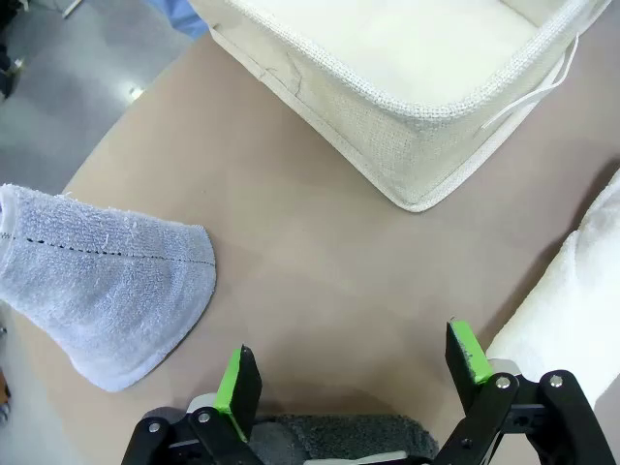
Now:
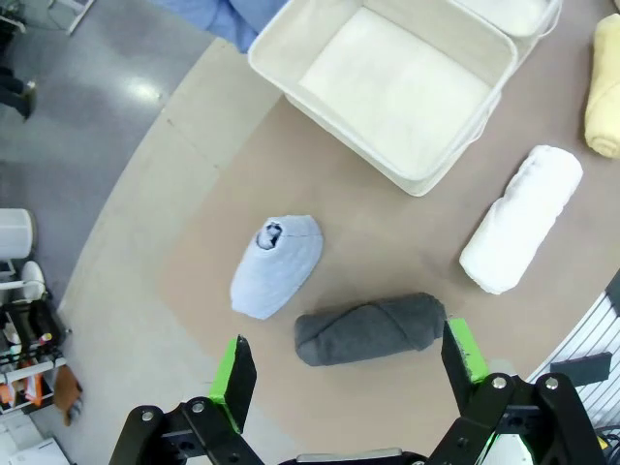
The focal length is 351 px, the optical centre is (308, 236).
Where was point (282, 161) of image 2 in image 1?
[180, 128]
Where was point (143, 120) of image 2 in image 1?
[111, 114]
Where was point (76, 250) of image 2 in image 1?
hidden
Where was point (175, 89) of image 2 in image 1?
[149, 85]
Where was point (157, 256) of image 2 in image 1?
hidden
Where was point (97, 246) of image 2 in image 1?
hidden
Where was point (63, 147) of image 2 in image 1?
[32, 132]
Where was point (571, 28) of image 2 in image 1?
out of view
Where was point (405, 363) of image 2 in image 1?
out of view
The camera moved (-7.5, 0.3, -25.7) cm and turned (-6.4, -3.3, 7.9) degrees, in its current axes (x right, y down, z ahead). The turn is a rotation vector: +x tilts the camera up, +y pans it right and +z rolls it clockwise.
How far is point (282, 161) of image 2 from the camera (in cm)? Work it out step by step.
Match in image 1: (180, 128)
Lens distortion: too large to triangulate
Estimated depth ≈ 55.2 cm
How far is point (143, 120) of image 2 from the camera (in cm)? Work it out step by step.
Match in image 1: (111, 114)
Lens distortion: too large to triangulate
Estimated depth ≈ 176.8 cm
